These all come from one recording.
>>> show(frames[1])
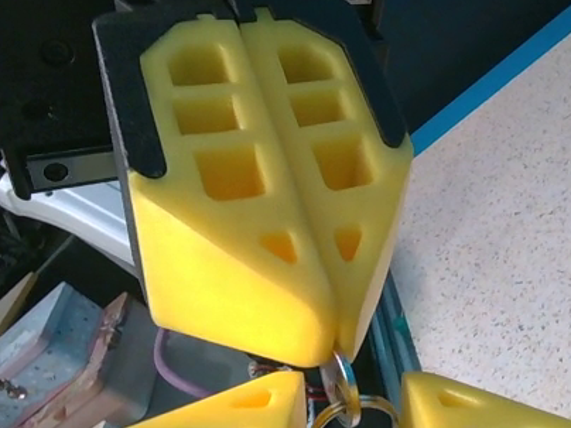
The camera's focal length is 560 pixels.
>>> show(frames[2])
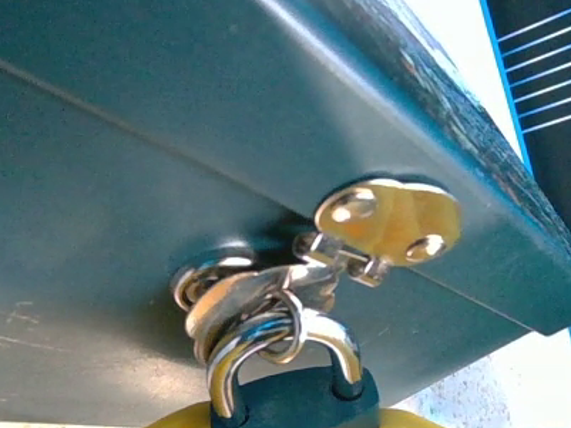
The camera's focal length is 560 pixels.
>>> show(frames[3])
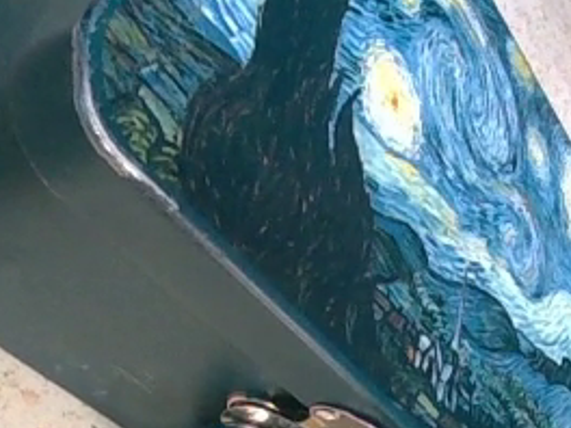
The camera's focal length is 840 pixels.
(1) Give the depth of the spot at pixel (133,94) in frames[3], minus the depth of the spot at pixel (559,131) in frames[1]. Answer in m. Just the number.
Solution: -0.387
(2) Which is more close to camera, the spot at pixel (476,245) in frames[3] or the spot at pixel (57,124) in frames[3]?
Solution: spot at pixel (57,124) in frames[3]
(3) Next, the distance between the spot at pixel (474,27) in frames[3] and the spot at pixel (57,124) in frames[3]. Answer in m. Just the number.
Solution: 0.131
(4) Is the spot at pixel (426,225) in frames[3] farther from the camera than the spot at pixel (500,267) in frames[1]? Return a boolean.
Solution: False
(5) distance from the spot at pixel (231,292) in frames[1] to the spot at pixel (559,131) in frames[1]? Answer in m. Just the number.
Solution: 0.506
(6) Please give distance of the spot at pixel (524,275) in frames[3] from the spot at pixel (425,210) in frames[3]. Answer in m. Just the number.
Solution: 0.049
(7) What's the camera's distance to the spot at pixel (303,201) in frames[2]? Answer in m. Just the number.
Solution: 0.063
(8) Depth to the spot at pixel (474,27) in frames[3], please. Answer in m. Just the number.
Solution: 0.212
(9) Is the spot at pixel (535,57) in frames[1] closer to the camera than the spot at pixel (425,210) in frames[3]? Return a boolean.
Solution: False
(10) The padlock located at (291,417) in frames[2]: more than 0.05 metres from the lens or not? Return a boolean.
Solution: True
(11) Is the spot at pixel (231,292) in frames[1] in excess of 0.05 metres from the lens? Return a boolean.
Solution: True
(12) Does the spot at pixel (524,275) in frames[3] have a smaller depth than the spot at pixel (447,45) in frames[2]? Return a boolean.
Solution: True
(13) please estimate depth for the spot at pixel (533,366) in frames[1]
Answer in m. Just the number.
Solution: 0.370
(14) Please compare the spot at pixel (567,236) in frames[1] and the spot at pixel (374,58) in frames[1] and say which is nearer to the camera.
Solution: spot at pixel (374,58) in frames[1]
